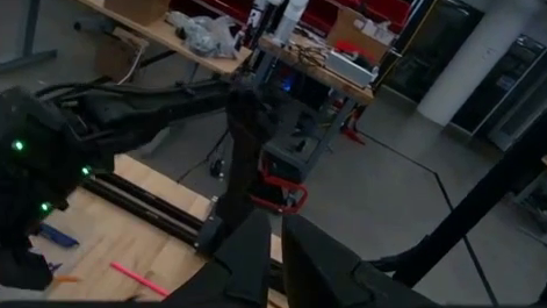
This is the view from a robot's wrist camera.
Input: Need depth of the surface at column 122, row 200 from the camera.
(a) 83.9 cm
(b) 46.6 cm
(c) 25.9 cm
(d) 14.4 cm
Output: (a) 83.9 cm
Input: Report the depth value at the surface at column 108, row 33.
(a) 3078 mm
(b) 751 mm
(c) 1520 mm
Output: (a) 3078 mm
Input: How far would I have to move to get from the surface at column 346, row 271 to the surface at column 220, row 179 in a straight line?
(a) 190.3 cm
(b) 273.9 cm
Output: (b) 273.9 cm
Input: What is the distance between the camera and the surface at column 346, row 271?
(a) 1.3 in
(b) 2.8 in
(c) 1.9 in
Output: (b) 2.8 in
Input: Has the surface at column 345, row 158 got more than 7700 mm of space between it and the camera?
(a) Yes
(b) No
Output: (b) No
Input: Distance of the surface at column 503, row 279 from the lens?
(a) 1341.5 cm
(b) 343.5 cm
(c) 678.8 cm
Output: (b) 343.5 cm
